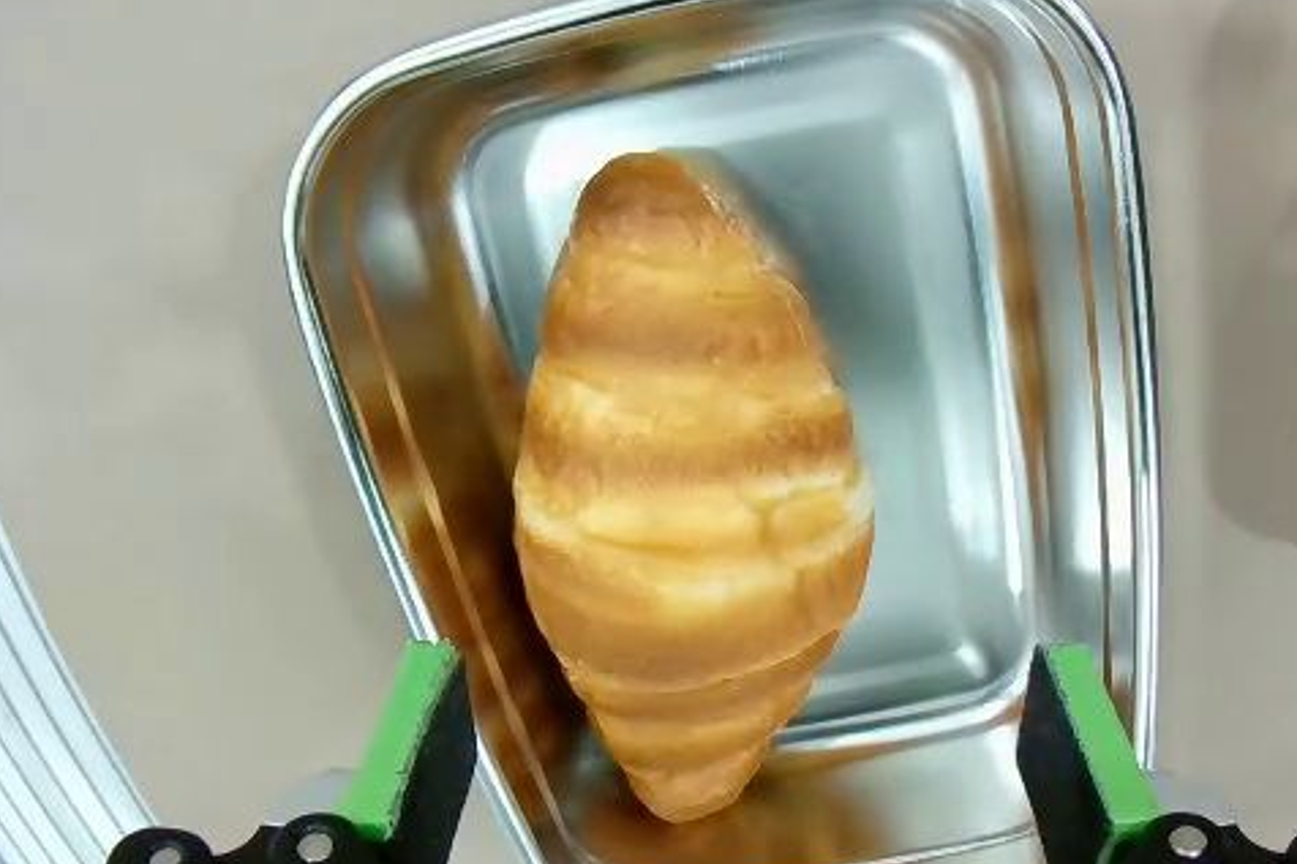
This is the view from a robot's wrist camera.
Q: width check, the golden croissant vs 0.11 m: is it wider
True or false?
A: false
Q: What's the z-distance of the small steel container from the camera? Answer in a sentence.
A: The depth is 0.165 m.
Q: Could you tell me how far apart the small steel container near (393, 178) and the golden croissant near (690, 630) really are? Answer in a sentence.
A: I'd say 0.096 m.
